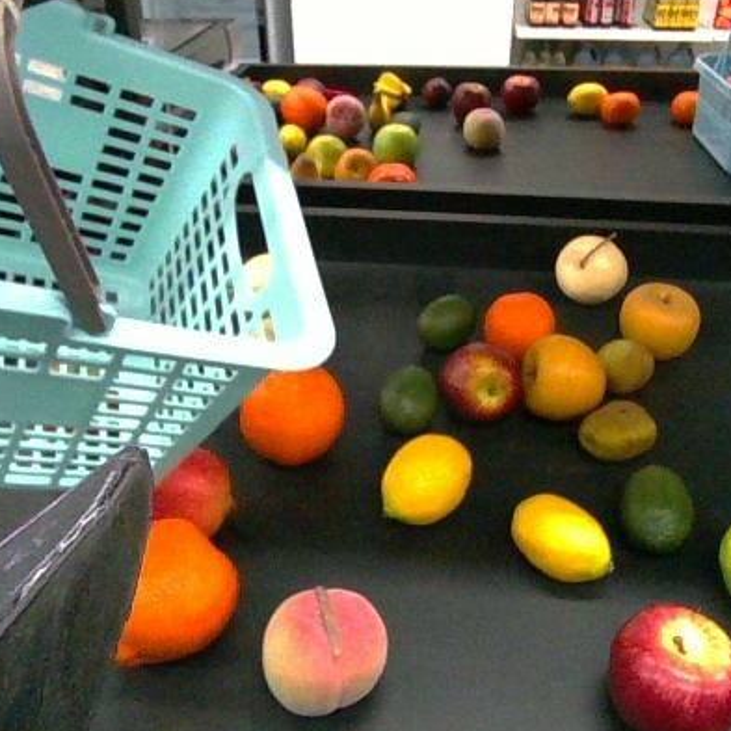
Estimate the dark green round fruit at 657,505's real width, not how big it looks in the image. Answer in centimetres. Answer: I'd estimate 5.6 centimetres.
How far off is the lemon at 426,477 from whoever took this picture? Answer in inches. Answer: Roughly 24.1 inches.
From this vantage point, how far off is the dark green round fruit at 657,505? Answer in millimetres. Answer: 591 millimetres from the camera.
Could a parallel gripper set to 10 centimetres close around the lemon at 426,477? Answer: yes
